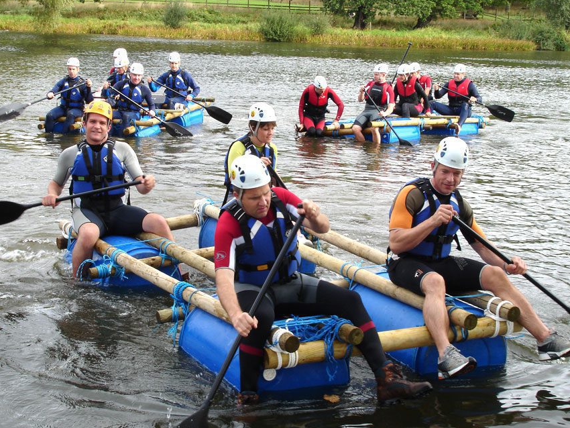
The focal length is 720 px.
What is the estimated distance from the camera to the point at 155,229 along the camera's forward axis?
25.1 ft

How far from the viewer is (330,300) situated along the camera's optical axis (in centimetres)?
546

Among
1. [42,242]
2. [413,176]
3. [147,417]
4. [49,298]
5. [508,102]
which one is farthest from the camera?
[508,102]

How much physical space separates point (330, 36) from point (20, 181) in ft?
123

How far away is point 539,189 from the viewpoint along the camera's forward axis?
12384mm

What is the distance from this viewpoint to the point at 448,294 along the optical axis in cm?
600

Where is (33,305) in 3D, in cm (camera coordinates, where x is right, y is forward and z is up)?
(-244, 697, -89)

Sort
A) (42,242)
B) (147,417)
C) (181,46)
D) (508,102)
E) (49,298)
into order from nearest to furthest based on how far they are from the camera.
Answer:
1. (147,417)
2. (49,298)
3. (42,242)
4. (508,102)
5. (181,46)

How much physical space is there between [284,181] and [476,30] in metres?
47.5

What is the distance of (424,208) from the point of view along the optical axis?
585 cm

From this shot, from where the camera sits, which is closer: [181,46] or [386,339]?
[386,339]

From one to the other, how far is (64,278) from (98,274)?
0.76m

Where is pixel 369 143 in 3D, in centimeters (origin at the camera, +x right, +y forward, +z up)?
(192, 1643, 160)

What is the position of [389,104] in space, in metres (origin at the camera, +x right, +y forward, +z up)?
(2.40, 16.61, 2.53)

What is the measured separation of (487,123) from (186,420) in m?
16.7

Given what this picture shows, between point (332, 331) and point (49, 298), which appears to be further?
point (49, 298)

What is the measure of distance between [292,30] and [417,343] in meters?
42.5

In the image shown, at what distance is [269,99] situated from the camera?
72.8 feet

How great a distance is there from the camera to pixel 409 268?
5.89 metres

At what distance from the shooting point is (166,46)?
37.6 metres

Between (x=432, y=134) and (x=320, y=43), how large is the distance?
29.5 metres

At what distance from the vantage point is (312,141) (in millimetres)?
16203

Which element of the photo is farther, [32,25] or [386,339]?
[32,25]
